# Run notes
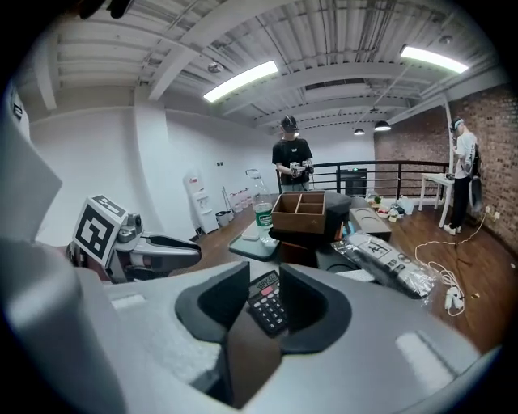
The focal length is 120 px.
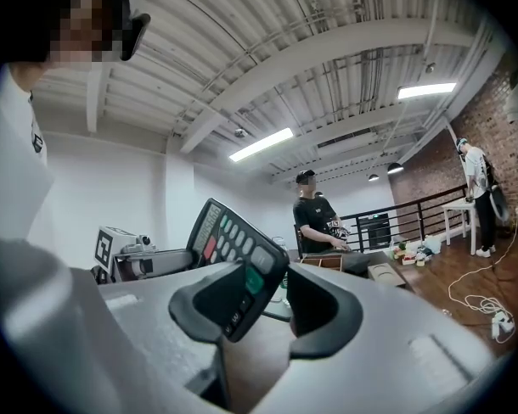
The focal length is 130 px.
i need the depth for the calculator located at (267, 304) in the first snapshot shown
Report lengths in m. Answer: 0.26 m from the camera.
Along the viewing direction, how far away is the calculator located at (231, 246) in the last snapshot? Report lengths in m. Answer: Around 0.13 m.
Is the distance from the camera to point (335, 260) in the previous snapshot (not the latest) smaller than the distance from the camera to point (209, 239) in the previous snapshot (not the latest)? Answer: Yes.
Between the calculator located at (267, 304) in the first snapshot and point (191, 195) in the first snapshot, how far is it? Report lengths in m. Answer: It comes to 2.40 m.
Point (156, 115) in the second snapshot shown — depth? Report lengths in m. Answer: I'd say 1.45 m.
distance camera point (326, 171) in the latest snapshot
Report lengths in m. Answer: The depth is 5.07 m.
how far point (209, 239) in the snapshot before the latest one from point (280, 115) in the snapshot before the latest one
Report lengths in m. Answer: I'd say 4.30 m.
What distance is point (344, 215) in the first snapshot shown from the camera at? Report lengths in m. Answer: Roughly 0.61 m.
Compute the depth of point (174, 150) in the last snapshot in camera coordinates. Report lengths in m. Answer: Approximately 1.97 m.
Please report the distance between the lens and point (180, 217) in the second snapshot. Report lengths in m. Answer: 1.96 m or so.
